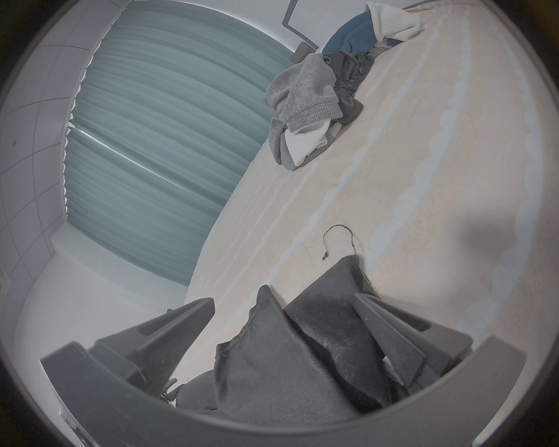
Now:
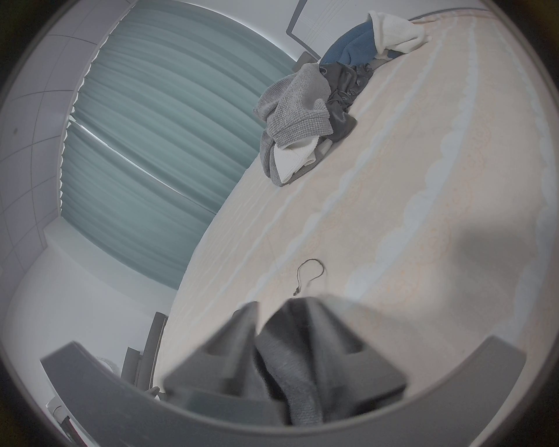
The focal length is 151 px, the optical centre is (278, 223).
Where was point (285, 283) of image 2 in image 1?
[311, 251]
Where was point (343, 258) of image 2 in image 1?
[366, 219]
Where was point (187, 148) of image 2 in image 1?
[189, 145]
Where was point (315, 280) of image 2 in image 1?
[342, 242]
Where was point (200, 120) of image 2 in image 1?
[201, 116]
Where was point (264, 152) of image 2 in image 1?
[274, 139]
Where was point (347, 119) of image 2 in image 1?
[355, 103]
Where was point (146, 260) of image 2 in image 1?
[156, 259]
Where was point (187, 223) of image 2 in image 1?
[194, 219]
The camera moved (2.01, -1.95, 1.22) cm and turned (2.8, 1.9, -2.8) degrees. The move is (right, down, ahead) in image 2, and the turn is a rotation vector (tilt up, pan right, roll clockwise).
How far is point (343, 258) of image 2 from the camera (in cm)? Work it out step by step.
In image 1: (366, 219)
Lens distortion: too large to triangulate
Depth ~ 10.1 cm
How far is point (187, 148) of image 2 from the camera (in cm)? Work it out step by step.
In image 1: (189, 145)
Lens distortion: too large to triangulate
Depth ~ 125.1 cm
